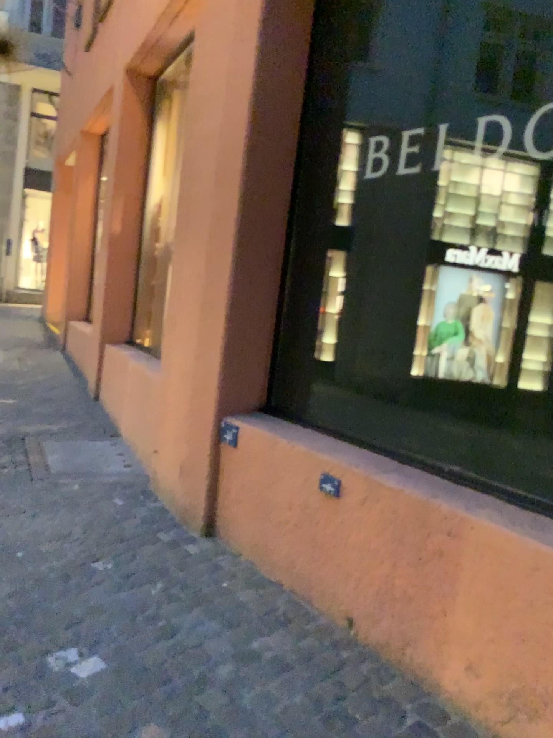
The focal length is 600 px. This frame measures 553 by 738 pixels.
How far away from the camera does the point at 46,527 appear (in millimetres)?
3080

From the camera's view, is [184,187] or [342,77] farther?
[184,187]

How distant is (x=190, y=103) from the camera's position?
11.9 ft

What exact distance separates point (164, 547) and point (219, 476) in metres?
0.44

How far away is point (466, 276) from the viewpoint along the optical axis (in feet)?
7.63

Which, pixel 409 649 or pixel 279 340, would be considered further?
pixel 279 340

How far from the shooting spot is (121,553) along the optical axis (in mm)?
2879

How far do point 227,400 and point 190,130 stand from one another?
166 cm

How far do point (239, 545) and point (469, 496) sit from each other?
4.24ft

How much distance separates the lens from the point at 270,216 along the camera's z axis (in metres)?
3.10

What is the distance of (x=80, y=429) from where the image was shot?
16.2ft

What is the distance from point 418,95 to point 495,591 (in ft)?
6.43

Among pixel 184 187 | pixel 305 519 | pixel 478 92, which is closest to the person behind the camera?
pixel 478 92

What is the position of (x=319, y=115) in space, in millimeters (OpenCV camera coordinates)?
(222, -1233, 3027)

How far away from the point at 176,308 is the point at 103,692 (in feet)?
6.61

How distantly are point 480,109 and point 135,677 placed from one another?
2.38m

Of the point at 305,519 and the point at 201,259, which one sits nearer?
the point at 305,519

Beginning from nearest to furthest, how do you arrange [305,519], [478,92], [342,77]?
1. [478,92]
2. [305,519]
3. [342,77]

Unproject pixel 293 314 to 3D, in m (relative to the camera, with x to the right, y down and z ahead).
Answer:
(0.10, -0.24, 3.14)

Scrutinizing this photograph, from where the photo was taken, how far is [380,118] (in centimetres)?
271

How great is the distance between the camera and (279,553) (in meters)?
2.72

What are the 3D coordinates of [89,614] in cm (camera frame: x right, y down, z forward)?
(-73, 99, 235)

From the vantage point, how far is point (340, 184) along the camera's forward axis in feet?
9.52
